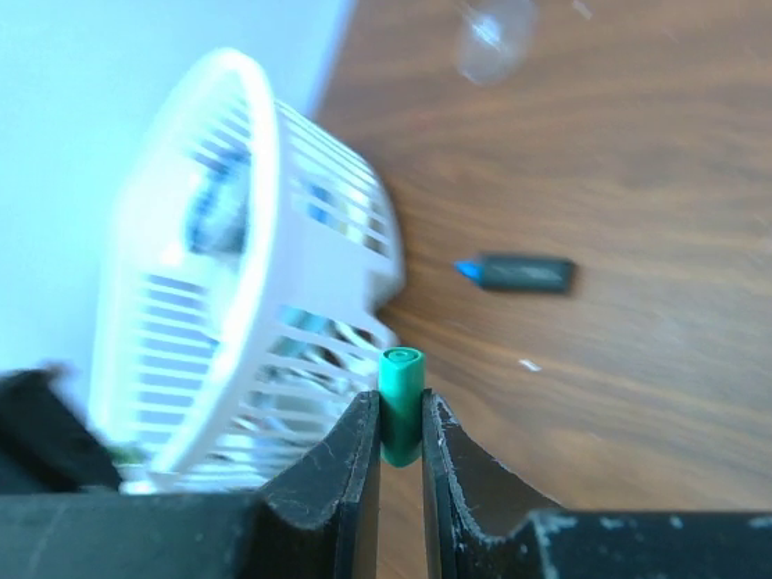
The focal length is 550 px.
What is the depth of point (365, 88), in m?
0.627
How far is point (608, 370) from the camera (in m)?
0.332
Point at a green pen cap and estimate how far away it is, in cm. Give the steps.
Location: (400, 382)
Opposite edges: (401, 347), (401, 465)
Size in pixels = 465 - 347 = 118 px
Real size ≈ 3.1 cm
Distance = focal length · real size / size in pixels = 550 · 3.1 / 118 = 14.4 cm
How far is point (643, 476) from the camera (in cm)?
30.2
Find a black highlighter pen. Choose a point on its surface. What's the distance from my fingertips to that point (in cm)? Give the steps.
Where the fingertips would meet: pixel (401, 404), depth ≈ 14.9 cm
Black highlighter pen: pixel (493, 271), depth ≈ 39.7 cm
Ahead = object depth - fingertip depth = 39.7 - 14.9 = 24.8 cm
Right of the fingertips ≈ 6.4 cm
Down from the fingertips ≈ -6.7 cm
Straight-line distance = √(ahead² + right² + down²) = √(24.8² + 6.4² + (-6.7)²) = 26.5 cm
